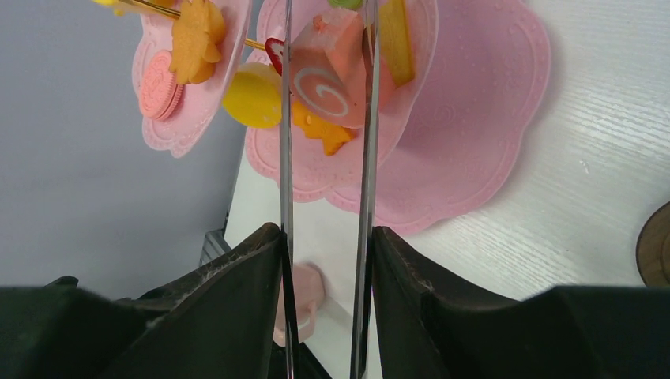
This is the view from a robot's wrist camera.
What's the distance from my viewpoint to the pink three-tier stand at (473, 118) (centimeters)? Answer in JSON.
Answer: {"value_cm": 28.0}
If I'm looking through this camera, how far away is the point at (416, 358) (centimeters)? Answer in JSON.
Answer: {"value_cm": 7.4}
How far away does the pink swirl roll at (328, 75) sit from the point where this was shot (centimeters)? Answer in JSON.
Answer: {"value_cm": 15.2}
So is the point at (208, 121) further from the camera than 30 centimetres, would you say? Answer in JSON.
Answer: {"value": false}
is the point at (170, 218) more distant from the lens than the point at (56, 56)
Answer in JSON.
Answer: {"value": true}
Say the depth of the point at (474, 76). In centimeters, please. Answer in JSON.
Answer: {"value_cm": 27.8}
